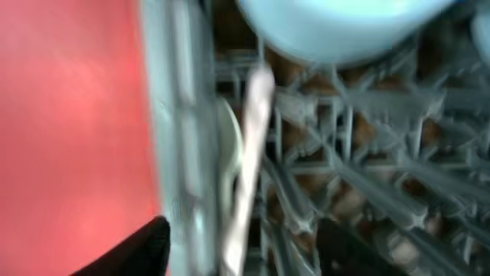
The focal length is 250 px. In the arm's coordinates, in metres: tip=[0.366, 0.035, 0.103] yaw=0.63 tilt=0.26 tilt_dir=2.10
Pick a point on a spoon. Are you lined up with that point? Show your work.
Spoon: at (228, 142)
Spot straight below the gripper: (240, 171)
Error right in the picture ≈ -0.008 m
Error up in the picture ≈ 0.018 m
Picture right, in the arm's axes = (cos(yaw), sin(yaw)) = (cos(0.63), sin(0.63)) = (0.808, 0.589)
Picture up, in the arm's axes = (-sin(yaw), cos(yaw)) = (-0.589, 0.808)
Move = error right · picture right + error up · picture up = -0.008 · (0.808, 0.589) + 0.018 · (-0.589, 0.808) = (-0.017, 0.010) m
New position = tip + move = (0.366, 0.035) + (-0.017, 0.010) = (0.349, 0.045) m
Distance to move = √((-0.017)² + 0.010²) = 0.01972 m
Lined up (within 0.02 m)? 0.01972 < 0.02, so yes
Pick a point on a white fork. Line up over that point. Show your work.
White fork: at (251, 122)
Spot straight below the gripper: (240, 171)
Error right in the picture ≈ 0.007 m
Error up in the picture ≈ 0.032 m
Picture right, in the arm's axes = (cos(yaw), sin(yaw)) = (cos(0.63), sin(0.63)) = (0.808, 0.589)
Picture up, in the arm's axes = (-sin(yaw), cos(yaw)) = (-0.589, 0.808)
Move = error right · picture right + error up · picture up = 0.007 · (0.808, 0.589) + 0.032 · (-0.589, 0.808) = (-0.013, 0.030) m
New position = tip + move = (0.366, 0.035) + (-0.013, 0.030) = (0.353, 0.065) m
Distance to move = √((-0.013)² + 0.030²) = 0.033 m
Already lined up (within 0.02 m)? 0.033 ≥ 0.02, so no
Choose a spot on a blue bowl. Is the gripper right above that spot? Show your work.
Blue bowl: at (336, 22)
Spot straight below the gripper: (240, 171)
Error right in the picture ≈ 0.039 m
Error up in the picture ≈ 0.079 m
Picture right, in the arm's axes = (cos(yaw), sin(yaw)) = (cos(0.63), sin(0.63)) = (0.808, 0.589)
Picture up, in the arm's axes = (-sin(yaw), cos(yaw)) = (-0.589, 0.808)
Move = error right · picture right + error up · picture up = 0.039 · (0.808, 0.589) + 0.079 · (-0.589, 0.808) = (-0.015, 0.087) m
New position = tip + move = (0.366, 0.035) + (-0.015, 0.087) = (0.351, 0.122) m
Distance to move = √((-0.015)² + 0.087²) = 0.088 m
Lined up (within 0.02 m)? 0.088 ≥ 0.02, so no
